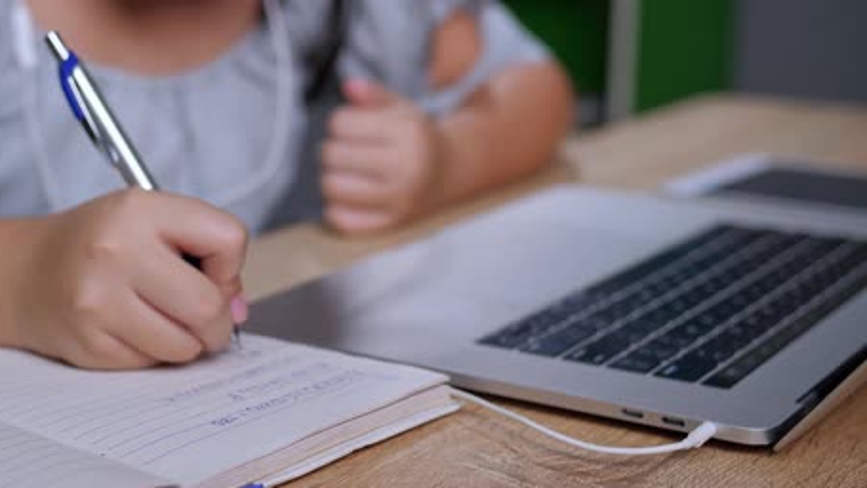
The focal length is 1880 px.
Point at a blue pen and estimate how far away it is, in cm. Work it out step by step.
Position in the image: (101, 122)
Opposite edges: (48, 31), (239, 340)
Size in the image = sqrt((239 - 48)^2 + (340 - 31)^2) = 363 px
True size: about 12.9 cm
Depth = focal length * true size / size in the image = 1880 * 12.9 / 363 = 66.8 cm
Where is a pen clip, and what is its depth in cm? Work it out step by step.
Position in the image: (77, 96)
Opposite edges: (67, 50), (96, 143)
Size in the image = sqrt((96 - 67)^2 + (143 - 50)^2) = 97 px
True size: about 3.5 cm
Depth = focal length * true size / size in the image = 1880 * 3.5 / 97 = 67.8 cm
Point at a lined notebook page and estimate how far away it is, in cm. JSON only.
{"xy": [157, 397], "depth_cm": 61.0}
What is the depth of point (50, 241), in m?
0.656
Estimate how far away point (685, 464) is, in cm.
58.2
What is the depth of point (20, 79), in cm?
85.3
